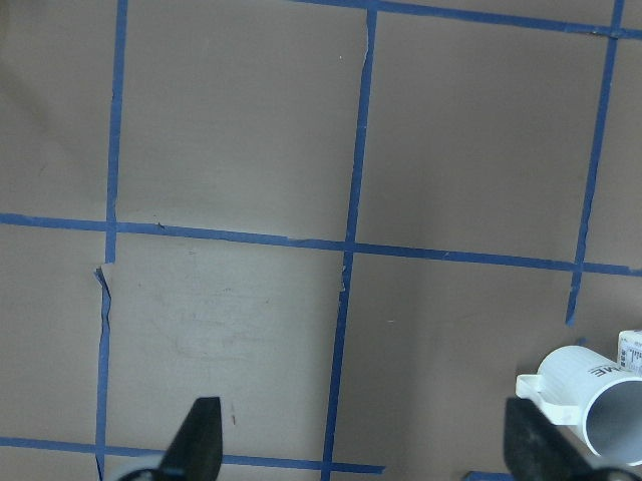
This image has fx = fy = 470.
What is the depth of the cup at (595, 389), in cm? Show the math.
True size ≈ 7.5 cm
Edge pixels: (573, 431), (611, 361)
Apparent size = √((611 − 573)² + (431 − 361)²) = 80 px
Distance = focal length × true size ÷ apparent size = 470 × 7.5 ÷ 80 = 44.1 cm
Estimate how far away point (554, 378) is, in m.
0.454
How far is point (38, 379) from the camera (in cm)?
47.8
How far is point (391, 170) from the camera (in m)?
0.468
